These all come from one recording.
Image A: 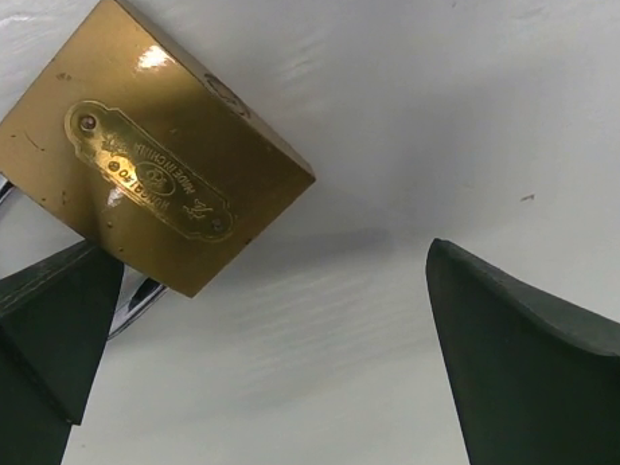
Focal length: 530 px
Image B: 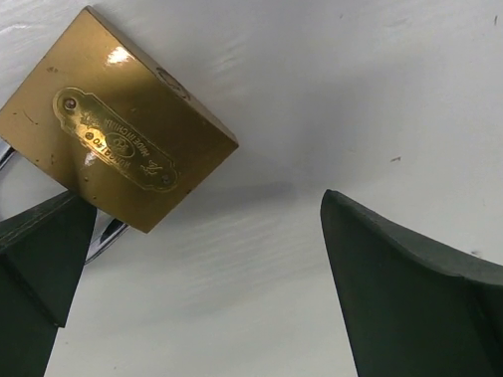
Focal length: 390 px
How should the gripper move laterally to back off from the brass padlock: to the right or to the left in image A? right
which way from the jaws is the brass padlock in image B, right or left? left
